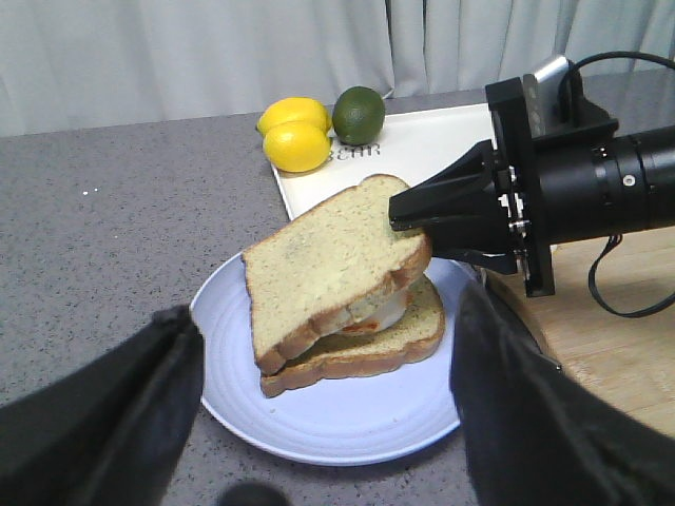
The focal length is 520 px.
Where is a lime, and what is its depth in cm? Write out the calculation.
Location: (359, 113)
Opposite edges: (359, 86), (359, 146)
Apparent size = 146 - 86 = 60 px
Actual size ≈ 7.2 cm
Depth = focal length × actual size / apparent size = 520 × 7.2 / 60 = 62.4 cm
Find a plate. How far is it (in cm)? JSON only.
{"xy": [315, 411], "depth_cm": 34.0}
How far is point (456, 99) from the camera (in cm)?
79.3
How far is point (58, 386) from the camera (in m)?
0.076
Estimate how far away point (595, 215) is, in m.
0.277
